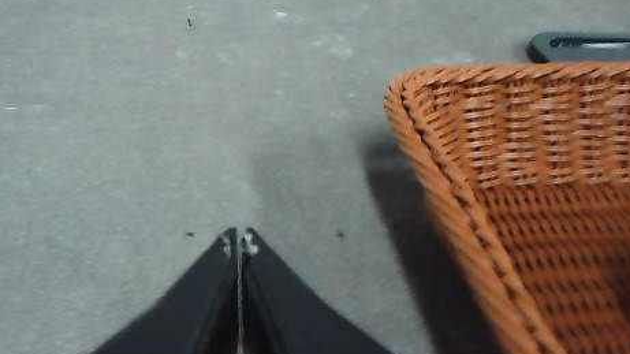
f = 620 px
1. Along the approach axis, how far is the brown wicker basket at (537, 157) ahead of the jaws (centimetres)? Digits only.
17.7
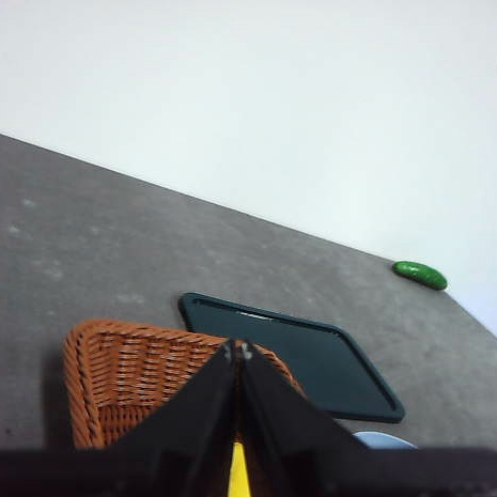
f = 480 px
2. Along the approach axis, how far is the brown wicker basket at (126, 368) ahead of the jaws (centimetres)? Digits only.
20.3
